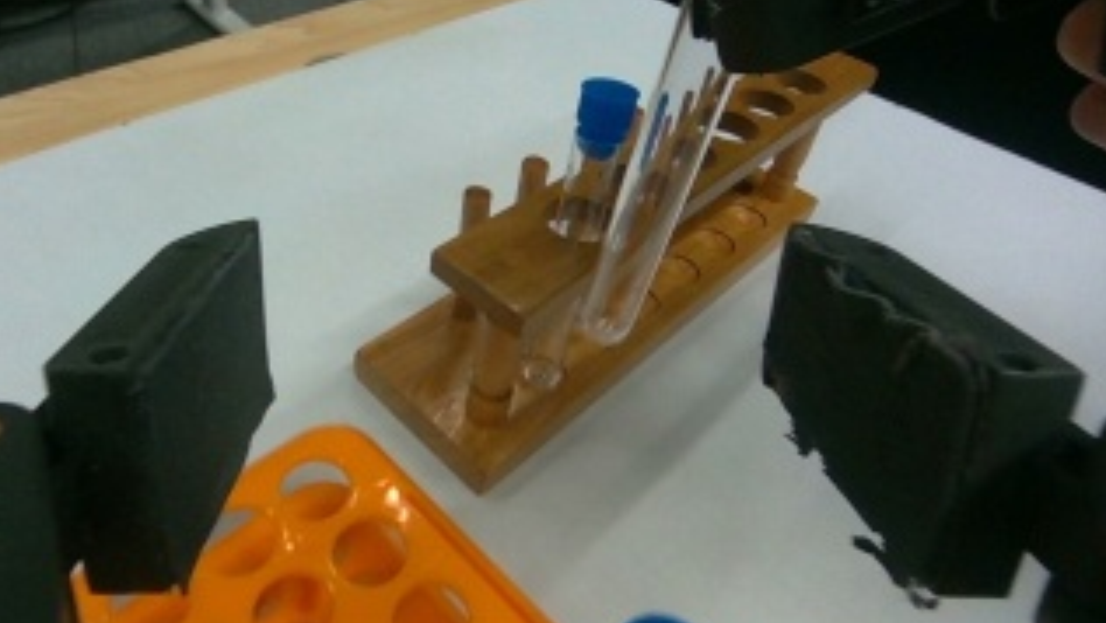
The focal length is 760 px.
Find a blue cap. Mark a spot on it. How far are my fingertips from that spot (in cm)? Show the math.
Where the fingertips would meet: at (513, 296), depth ~ 11.4 cm
Blue cap: at (610, 96), depth ~ 21.2 cm
Ahead = object depth - fingertip depth = 21.2 - 11.4 = 9.8 cm
Right of the fingertips ~ 3.5 cm
Down from the fingertips ~ -4.9 cm
Distance = sqrt(ahead**2 + right**2 + down**2) = sqrt(9.8**2 + 3.5**2 + (-4.9)**2) = 11.5 cm
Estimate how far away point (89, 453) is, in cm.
7.2
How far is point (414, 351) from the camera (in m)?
0.278
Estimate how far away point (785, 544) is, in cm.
24.9
